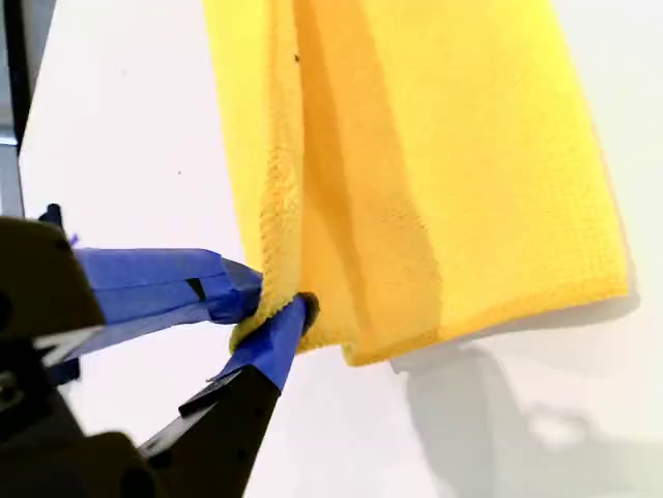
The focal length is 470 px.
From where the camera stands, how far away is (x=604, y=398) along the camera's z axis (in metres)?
0.145

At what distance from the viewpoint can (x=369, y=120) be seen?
0.195m

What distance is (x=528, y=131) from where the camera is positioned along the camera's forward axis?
0.153 meters

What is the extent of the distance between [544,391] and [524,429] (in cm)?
1.7

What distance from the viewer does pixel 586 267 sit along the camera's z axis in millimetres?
143

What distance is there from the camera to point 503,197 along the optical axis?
6.31 inches

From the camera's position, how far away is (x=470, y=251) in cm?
17.0

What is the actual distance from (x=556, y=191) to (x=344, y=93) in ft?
0.316

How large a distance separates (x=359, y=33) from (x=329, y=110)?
33 mm

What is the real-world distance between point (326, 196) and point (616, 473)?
5.56 inches

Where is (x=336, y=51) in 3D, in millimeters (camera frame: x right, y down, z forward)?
(0, -83, 198)

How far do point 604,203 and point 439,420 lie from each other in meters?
0.104

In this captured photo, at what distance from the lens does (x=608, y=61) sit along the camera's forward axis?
14.0 cm

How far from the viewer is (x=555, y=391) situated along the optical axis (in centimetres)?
15.5

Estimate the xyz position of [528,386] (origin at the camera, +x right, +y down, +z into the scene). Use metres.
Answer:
(0.067, 0.048, 0.162)

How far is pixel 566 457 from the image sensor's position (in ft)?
0.505

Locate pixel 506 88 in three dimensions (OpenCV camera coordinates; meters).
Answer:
(0.057, -0.053, 0.157)

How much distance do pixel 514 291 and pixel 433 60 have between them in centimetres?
8.9
